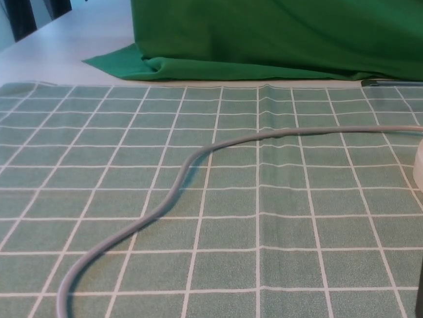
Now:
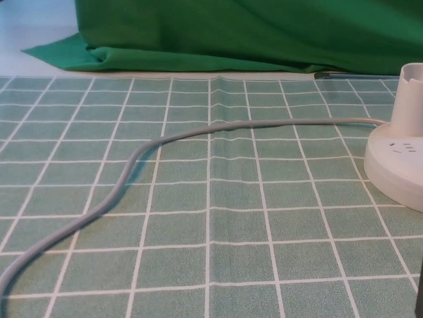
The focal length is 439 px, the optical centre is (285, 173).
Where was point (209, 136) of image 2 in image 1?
[257, 142]
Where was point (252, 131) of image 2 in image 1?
[299, 138]
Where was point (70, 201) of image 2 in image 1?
[129, 204]
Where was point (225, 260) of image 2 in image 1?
[275, 265]
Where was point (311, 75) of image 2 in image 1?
[358, 82]
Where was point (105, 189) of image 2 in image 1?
[161, 193]
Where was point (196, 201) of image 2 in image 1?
[246, 206]
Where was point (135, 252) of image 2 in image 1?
[189, 254]
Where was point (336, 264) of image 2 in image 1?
[386, 273]
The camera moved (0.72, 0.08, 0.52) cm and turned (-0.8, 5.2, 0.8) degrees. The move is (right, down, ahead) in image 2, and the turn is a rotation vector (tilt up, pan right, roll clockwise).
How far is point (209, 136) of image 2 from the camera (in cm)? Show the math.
Same point in image 1: (257, 142)
Lens distortion: small
With the camera's turn undone = (257, 142) rotated by (0.8, -5.2, -0.8) degrees = (216, 136)
Shift in x = 216 − 209 = 7 px, too small to triangulate
Estimated depth ≈ 46.0 cm
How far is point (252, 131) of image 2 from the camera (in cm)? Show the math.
Same point in image 1: (299, 138)
Lens distortion: small
With the camera's turn undone = (299, 138) rotated by (0.8, -5.2, -0.8) degrees = (259, 132)
Shift in x = 259 − 252 = 7 px, too small to triangulate
Estimated depth ≈ 47.4 cm
